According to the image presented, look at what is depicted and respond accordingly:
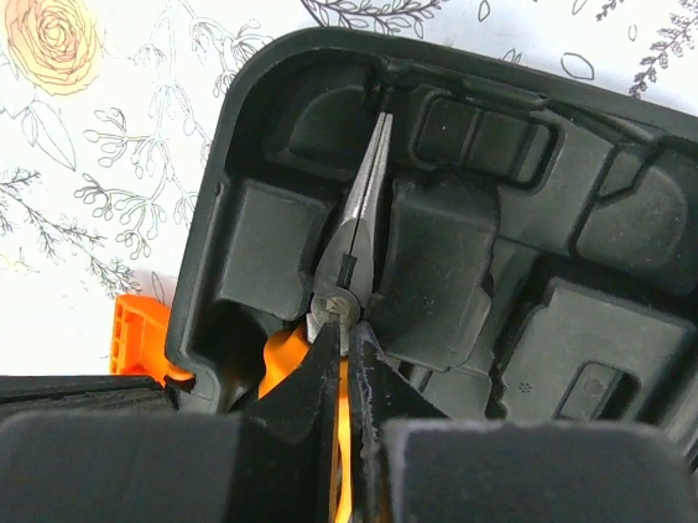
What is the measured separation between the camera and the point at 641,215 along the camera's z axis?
13.5 centimetres

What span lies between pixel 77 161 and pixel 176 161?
0.04m

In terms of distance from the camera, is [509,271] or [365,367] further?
[509,271]

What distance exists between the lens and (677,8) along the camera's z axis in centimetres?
12.6

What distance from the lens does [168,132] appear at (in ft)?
0.53

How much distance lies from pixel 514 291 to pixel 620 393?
41mm

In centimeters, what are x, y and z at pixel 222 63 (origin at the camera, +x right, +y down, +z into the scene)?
(-3.9, -6.2, 15.1)

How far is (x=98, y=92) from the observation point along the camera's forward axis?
162 millimetres

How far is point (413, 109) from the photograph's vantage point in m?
0.14

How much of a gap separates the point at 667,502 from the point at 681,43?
140mm

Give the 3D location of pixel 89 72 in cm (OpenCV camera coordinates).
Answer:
(-8.6, -6.3, 16.0)

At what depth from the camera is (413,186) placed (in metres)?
0.13

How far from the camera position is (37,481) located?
31 millimetres

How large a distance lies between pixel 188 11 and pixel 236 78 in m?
0.04

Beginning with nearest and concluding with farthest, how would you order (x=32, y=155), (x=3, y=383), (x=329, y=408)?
1. (x=329, y=408)
2. (x=3, y=383)
3. (x=32, y=155)

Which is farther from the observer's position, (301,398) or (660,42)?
(660,42)

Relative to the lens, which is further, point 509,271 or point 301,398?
point 509,271

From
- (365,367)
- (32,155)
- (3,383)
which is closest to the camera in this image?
(365,367)

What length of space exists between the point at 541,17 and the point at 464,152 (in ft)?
0.13

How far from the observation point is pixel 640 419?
0.443ft

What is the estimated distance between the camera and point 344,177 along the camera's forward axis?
0.15 meters

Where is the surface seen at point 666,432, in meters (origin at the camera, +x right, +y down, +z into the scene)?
(0.088, 0.047, 0.131)

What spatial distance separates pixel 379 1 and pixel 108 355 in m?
0.17
